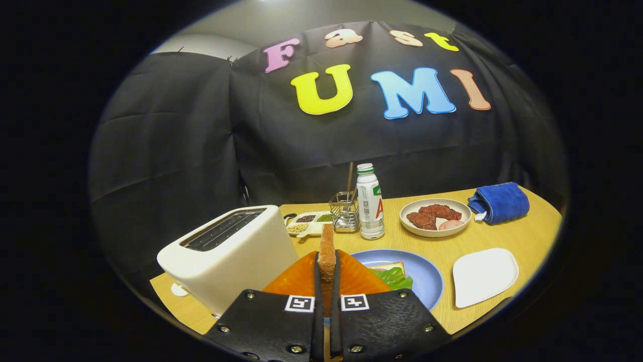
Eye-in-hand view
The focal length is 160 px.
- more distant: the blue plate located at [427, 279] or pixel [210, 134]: pixel [210, 134]
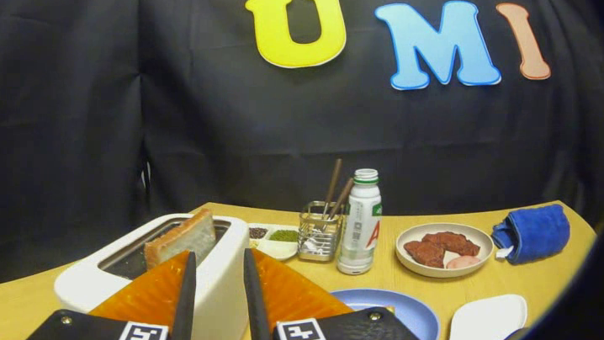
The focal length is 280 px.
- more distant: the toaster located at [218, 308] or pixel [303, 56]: pixel [303, 56]
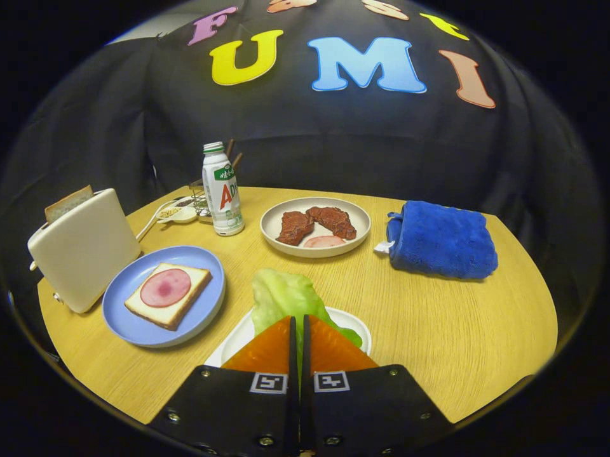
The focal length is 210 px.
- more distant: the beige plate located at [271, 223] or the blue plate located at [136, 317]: beige plate
